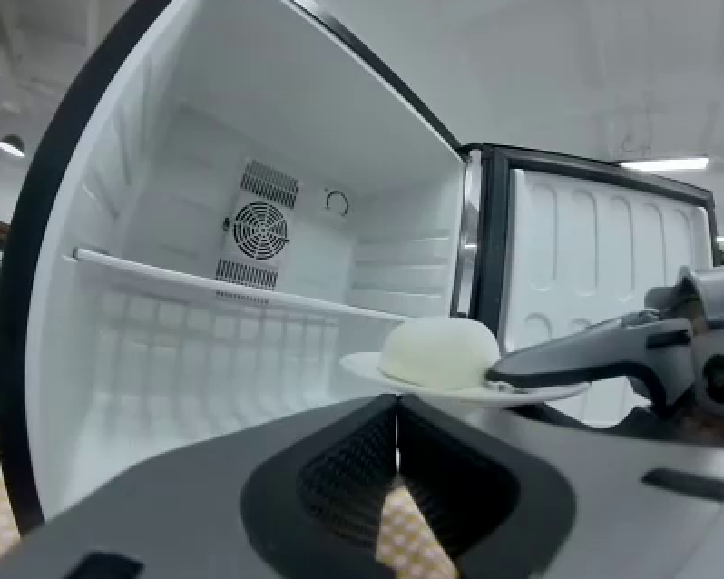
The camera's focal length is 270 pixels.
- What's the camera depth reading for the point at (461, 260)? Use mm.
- about 338 millimeters
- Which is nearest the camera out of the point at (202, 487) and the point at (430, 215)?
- the point at (202, 487)
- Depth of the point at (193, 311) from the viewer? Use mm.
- about 326 millimeters
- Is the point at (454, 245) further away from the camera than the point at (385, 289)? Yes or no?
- no
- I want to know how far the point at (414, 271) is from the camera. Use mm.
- about 381 millimeters
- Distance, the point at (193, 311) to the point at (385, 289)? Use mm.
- about 268 millimeters
